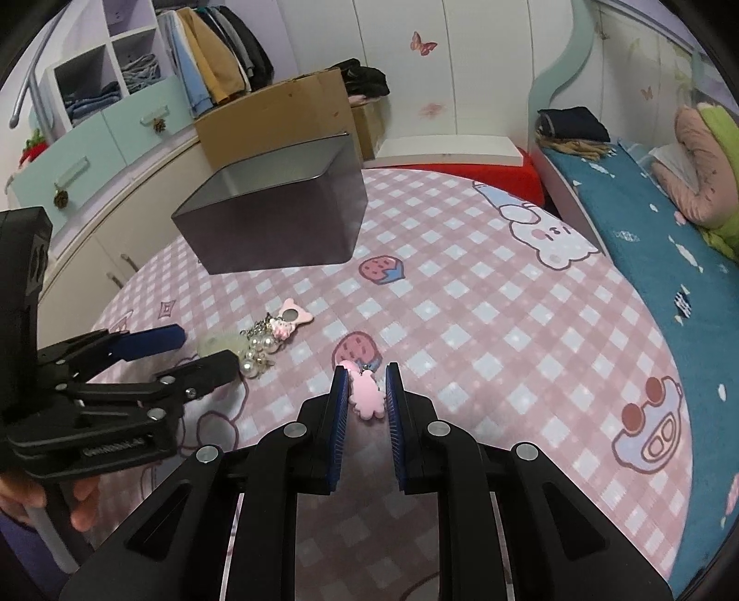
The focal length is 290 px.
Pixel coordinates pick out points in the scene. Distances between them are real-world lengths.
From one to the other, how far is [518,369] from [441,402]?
43 mm

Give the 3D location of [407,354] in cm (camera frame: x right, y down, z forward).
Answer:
(2.3, 2.4, 14.7)

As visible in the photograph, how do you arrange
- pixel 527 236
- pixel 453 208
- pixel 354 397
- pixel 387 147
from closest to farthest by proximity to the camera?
pixel 354 397, pixel 527 236, pixel 453 208, pixel 387 147

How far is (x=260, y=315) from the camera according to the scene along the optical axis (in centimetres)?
19.0

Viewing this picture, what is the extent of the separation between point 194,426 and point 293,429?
0.115m

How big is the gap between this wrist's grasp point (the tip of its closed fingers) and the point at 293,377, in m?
0.046

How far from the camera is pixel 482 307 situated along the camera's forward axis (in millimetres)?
155

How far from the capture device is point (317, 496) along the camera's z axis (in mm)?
108

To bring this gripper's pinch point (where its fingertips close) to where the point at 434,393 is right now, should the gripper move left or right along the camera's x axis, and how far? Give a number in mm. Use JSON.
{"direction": "right", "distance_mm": 33}

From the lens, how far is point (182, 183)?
75.0cm

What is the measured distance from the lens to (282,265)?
0.215 m

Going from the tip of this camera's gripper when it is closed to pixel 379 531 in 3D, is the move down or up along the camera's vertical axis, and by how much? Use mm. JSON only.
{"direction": "down", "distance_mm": 58}

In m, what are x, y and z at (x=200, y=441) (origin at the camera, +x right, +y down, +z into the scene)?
(-0.096, 0.078, 0.135)

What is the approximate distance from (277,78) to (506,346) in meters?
1.572

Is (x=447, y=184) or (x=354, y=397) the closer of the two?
(x=354, y=397)

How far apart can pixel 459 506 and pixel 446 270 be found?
153mm

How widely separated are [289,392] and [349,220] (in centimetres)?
12.6

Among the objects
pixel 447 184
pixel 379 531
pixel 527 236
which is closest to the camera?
pixel 379 531

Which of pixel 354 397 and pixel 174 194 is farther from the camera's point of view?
pixel 174 194

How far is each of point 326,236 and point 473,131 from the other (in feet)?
4.667

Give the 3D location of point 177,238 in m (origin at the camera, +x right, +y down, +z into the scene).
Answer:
(-0.253, -0.094, 0.321)

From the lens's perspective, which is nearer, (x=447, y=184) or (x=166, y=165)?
(x=447, y=184)

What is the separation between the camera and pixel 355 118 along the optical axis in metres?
0.977

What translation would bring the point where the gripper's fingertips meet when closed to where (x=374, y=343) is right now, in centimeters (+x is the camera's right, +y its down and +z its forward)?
(0.5, -1.7, 2.7)

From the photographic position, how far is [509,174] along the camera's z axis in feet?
3.203

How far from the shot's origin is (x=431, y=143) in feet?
3.803

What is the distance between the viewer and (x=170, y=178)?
699 millimetres
